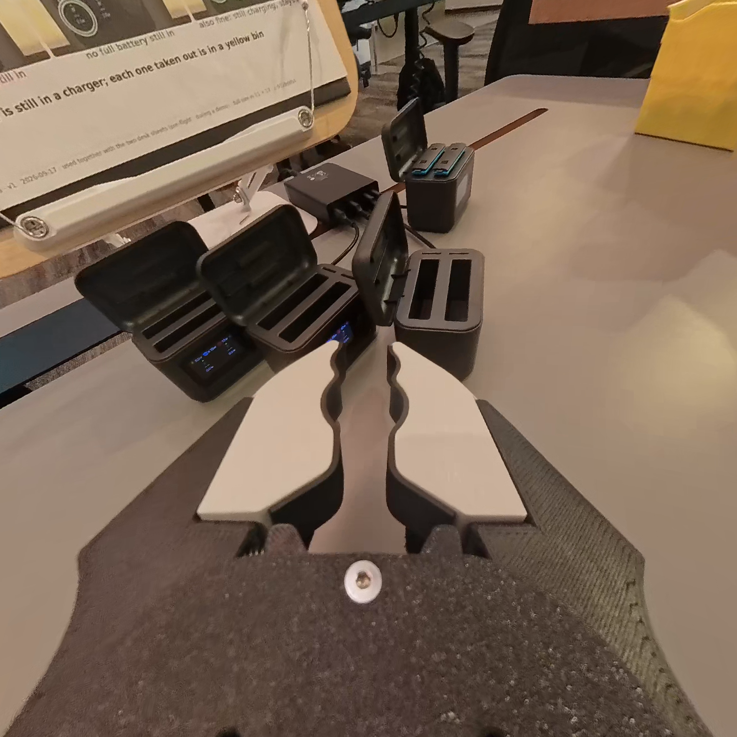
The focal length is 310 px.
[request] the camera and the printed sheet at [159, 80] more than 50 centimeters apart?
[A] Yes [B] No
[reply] [B]
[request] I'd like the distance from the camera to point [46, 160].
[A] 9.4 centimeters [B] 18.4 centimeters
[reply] [B]
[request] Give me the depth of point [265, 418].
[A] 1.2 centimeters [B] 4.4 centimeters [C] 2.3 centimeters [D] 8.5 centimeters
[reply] [D]
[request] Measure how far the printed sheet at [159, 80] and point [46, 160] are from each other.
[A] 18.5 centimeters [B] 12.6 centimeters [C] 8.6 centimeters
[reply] [C]
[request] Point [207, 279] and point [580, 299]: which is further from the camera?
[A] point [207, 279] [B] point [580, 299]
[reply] [B]
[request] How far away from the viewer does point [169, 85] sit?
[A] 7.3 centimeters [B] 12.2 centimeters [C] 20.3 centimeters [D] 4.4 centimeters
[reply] [C]
